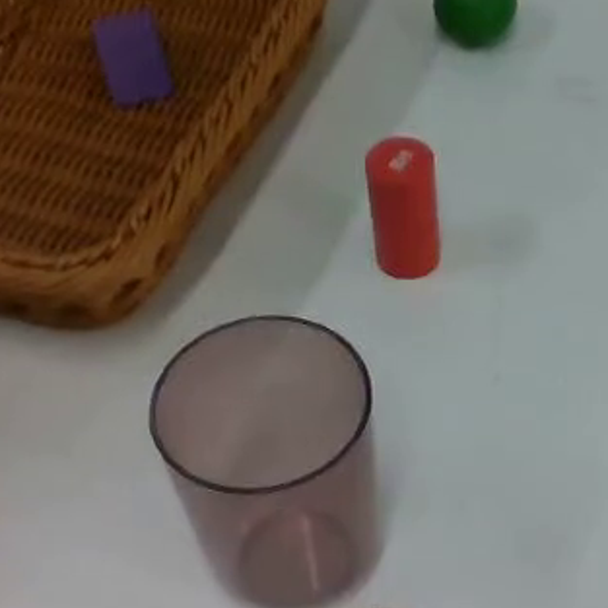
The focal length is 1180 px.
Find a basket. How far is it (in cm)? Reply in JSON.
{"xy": [8, 166], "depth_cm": 56.8}
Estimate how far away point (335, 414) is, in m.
0.403
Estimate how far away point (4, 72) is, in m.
0.610
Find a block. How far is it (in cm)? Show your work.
Location: (136, 59)
Edge pixels: (121, 12), (146, 103)
Size in the image = √((146 − 121)² + (103 − 12)²) = 94 px
Real size ≈ 4.4 cm
Distance = focal length × real size ÷ size in the image = 1180 × 4.4 ÷ 94 = 55.2 cm
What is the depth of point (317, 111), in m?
0.604
